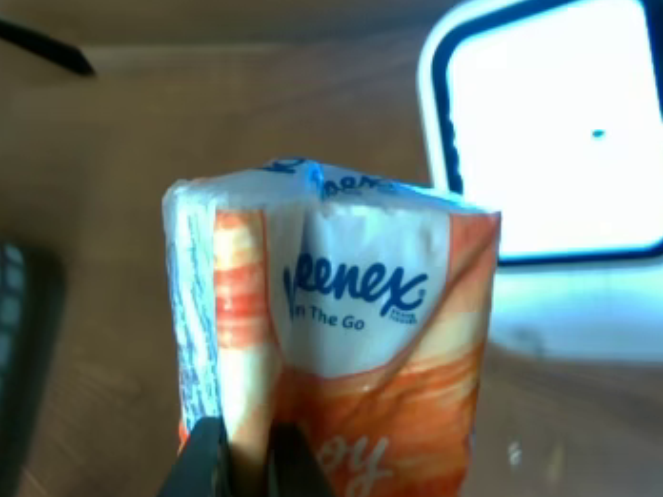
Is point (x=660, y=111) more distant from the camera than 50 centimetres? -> No.
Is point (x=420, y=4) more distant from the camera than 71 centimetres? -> No.
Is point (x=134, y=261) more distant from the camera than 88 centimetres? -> No.
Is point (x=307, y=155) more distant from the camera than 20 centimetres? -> Yes.
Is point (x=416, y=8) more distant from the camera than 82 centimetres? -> No.
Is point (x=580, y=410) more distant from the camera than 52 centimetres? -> No.
